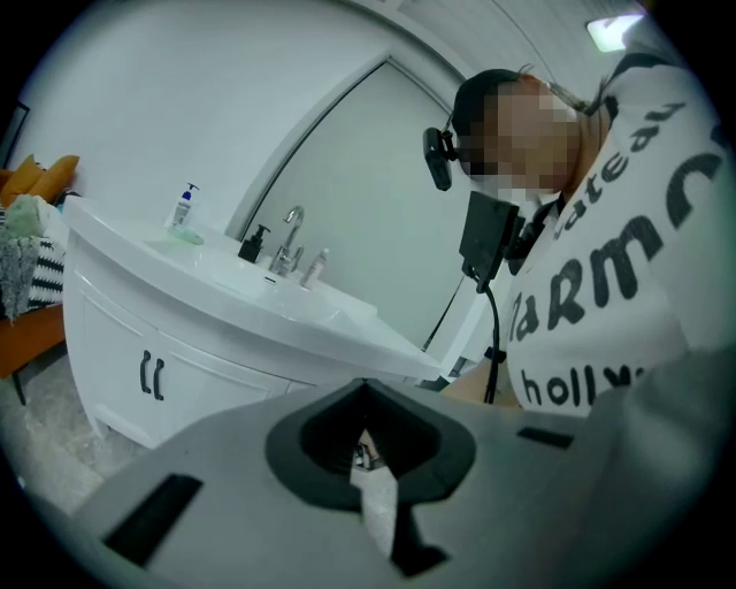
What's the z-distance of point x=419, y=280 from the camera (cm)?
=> Approx. 121.3 cm
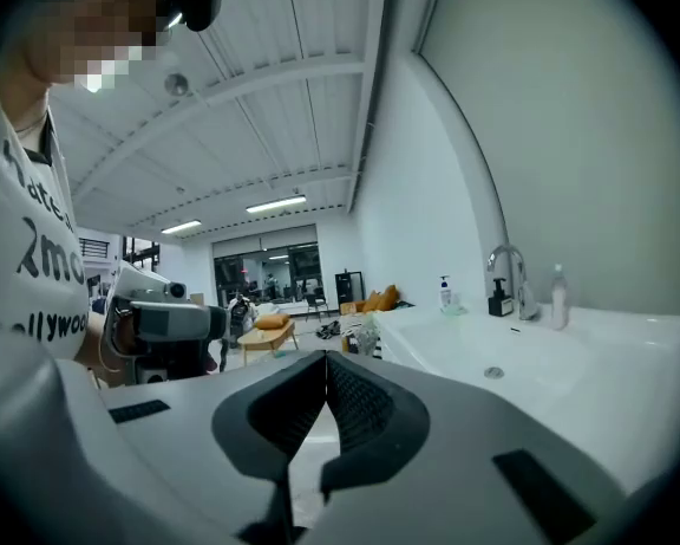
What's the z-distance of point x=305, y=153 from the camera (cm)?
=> Approx. 227.3 cm
